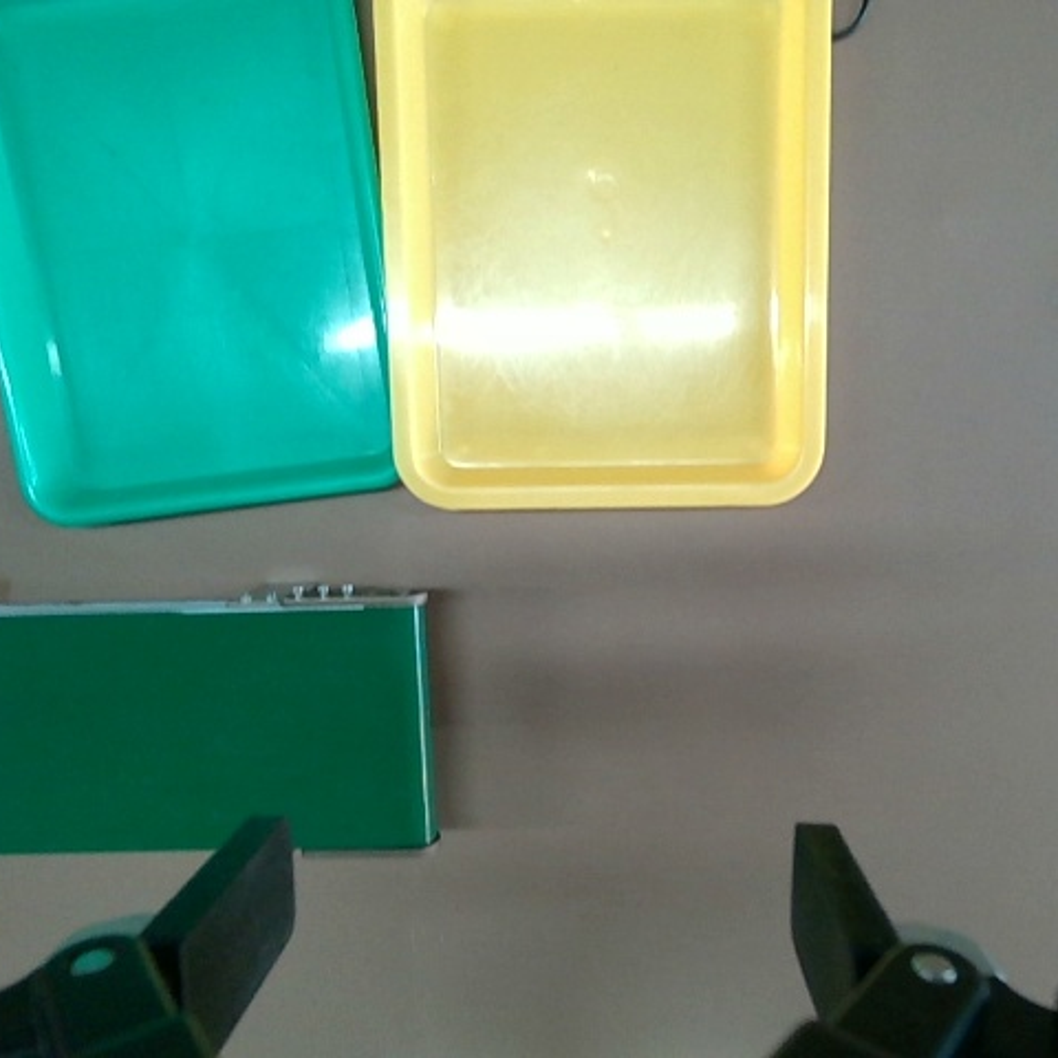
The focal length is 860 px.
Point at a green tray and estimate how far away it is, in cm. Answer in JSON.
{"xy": [164, 166], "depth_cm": 52.7}
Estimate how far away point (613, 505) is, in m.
0.530
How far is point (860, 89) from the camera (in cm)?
52.2
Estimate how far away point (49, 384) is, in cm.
54.3
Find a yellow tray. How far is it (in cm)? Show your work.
Position in the image: (605, 166)
Edges: (386, 254), (825, 254)
Size in the image = 825 - 386 = 439 px
Real size ≈ 26.3 cm
Distance = focal length * real size / size in the image = 860 * 26.3 / 439 = 51.5 cm
